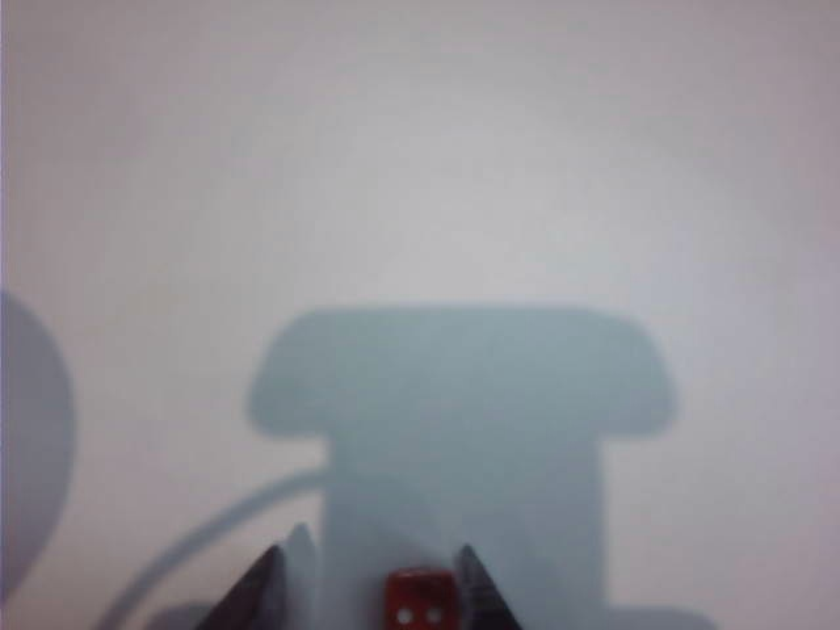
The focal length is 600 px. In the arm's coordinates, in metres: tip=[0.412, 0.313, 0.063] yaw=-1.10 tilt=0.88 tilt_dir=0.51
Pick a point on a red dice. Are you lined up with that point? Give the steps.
Red dice: at (420, 597)
Spot straight below the gripper: (386, 541)
Offset right in the picture ≈ 0.007 m
Offset up in the picture ≈ -0.009 m
Picture right, in the arm's axes = (cos(yaw), sin(yaw)) = (cos(-1.10), sin(-1.10)) = (0.454, -0.891)
Picture up, in the arm's axes = (-sin(yaw), cos(yaw)) = (0.891, 0.454)
Move = offset right · picture right + offset up · picture up = 0.007 · (0.454, -0.891) + (-0.009) · (0.891, 0.454) = (-0.005, -0.010) m
New position = tip + move = (0.412, 0.313) + (-0.005, -0.010) = (0.407, 0.303) m
Length of the move = √((-0.005)² + (-0.010)²) = 0.011 m
Lined up (within 0.02 m)? 0.011 < 0.02, so yes
